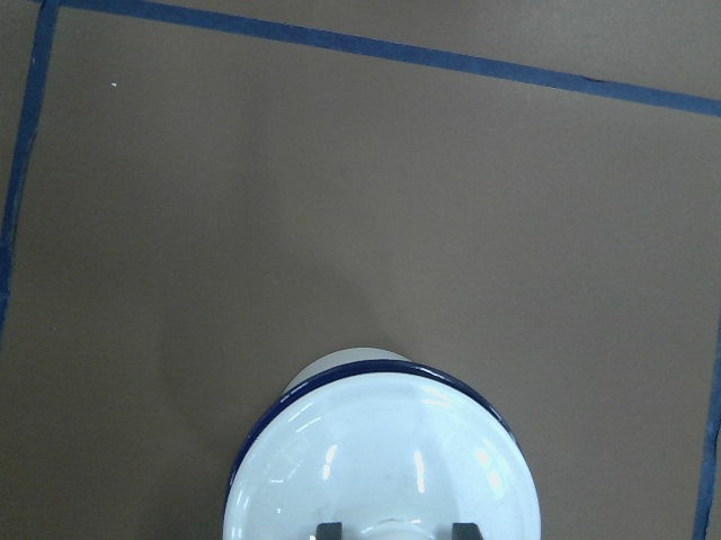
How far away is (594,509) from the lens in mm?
290

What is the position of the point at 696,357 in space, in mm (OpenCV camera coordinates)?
(190, 48, 295)

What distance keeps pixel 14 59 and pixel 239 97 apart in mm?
121

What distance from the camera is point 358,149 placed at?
28.6cm

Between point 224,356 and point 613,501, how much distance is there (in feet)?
0.753

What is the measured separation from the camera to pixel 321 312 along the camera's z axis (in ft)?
0.929

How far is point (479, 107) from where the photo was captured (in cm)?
29.1

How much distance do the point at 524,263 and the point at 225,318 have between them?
166 mm

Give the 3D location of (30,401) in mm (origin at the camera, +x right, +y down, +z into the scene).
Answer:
(-173, 68, 273)

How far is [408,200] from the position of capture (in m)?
0.287

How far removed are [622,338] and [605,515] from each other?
0.327ft

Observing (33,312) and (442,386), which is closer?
(442,386)

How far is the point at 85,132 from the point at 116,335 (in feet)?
0.361

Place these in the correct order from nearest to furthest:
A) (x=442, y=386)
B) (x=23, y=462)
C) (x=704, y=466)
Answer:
(x=442, y=386) < (x=23, y=462) < (x=704, y=466)

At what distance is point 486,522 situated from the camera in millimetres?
166

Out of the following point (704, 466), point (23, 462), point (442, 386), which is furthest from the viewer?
point (704, 466)

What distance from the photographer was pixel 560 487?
0.289 meters

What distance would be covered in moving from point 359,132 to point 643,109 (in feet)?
0.532

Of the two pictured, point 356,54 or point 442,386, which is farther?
point 356,54

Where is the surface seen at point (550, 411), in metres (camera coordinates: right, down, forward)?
(0.105, 0.077, 0.289)

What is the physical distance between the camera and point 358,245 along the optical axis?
0.936ft

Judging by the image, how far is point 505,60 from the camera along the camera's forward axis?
0.292 m
